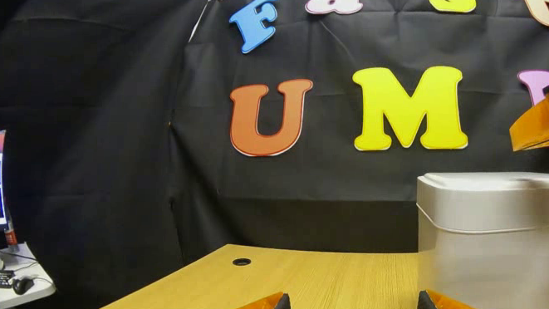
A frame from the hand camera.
**Estimate the camera's range to the spot at <157, 273>. In inches, please. Reply in plain English.**
Approximately 31.7 inches.

**Camera-to-spot at <273, 286> range, in inches? Reply in plain English.**
About 19.9 inches from the camera.

**what is distance of the spot at <186, 223> to the camera
In inches, please. Reply in plain English.**
Somewhere near 35.6 inches.

**Which of the spot at <522, 243> and the spot at <512, 45> is at the front, depth-wise? Reply in plain English.**
That would be the spot at <522, 243>.

**How far into the scene is the spot at <236, 156>, counting from the camera, in inches? Reply in plain English.**
34.0 inches.

**Distance of the spot at <247, 28> from the lens, in inches? Reply in plain English.**
That's 37.2 inches.

**The spot at <512, 45> to the spot at <522, 243>, how far, in inches? Reply in plain English.**
Around 34.0 inches.

